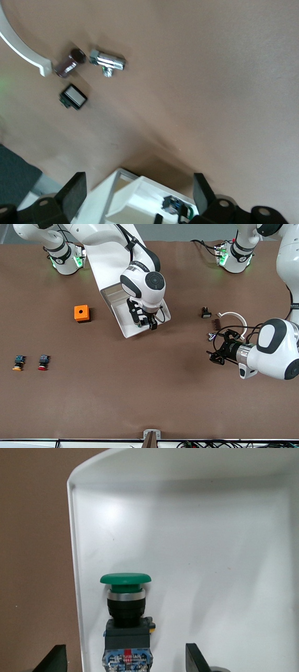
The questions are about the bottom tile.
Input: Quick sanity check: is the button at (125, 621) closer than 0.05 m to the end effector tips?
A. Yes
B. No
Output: A. Yes
